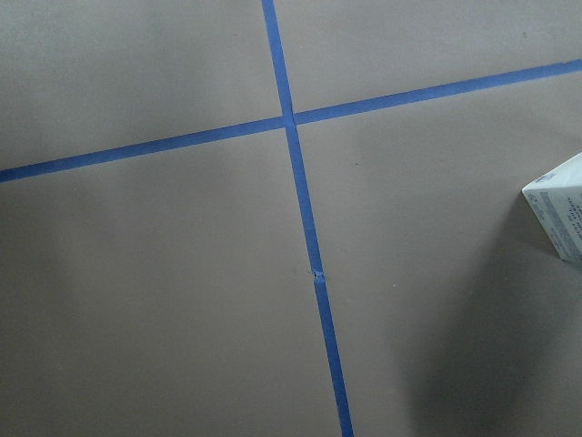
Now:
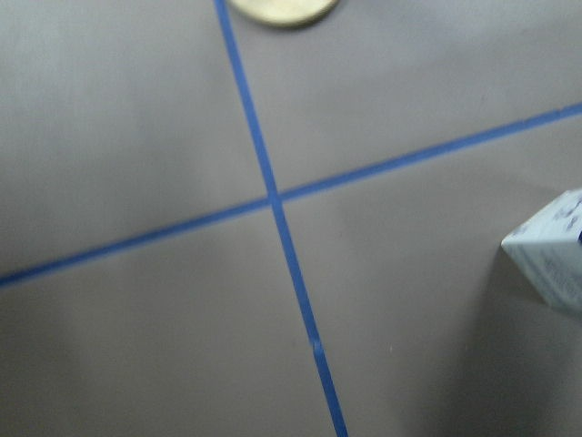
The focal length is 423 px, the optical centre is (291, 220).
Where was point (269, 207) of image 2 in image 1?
[283, 126]
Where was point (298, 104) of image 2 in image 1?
[326, 16]
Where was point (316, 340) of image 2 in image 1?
[319, 270]
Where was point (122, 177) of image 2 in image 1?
[126, 76]
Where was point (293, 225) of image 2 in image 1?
[306, 148]
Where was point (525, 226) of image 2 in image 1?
[551, 173]
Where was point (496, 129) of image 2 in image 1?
[534, 68]
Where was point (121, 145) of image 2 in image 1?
[127, 41]
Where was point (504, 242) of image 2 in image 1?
[525, 189]
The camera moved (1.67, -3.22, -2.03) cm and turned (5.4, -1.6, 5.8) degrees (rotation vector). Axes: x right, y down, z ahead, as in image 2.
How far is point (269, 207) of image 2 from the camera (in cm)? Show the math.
Match in image 1: (283, 126)
Lens distortion: small
Corrected for the turn = (283, 126) rotated by (-5.4, 1.6, -5.8) degrees = (288, 168)
Parallax in y = 168 - 207 = -39 px
Pixels from centre = 168 - 220 = -52 px
Depth = (focal length × move down - pixels from centre × move ahead) / parallax = (423 × (-3.22) - (-52) × (-2.03)) / (-39) = (-1362.06 - 105.56) / (-39) = -1467.62 / (-39) = 37.6 cm
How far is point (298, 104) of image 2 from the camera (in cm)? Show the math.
Match in image 1: (326, 16)
Lens distortion: small
Corrected for the turn = (326, 16) rotated by (-5.4, 1.6, -5.8) degrees = (318, 60)
Parallax in y = 60 - 104 = -44 px
Pixels from centre = 60 - 220 = -160 px
Depth = (focal length × move down - pixels from centre × move ahead) / parallax = (423 × (-3.22) - (-160) × (-2.03)) / (-44) = (-1362.06 - 324.8) / (-44) = -1686.86 / (-44) = 38.3 cm
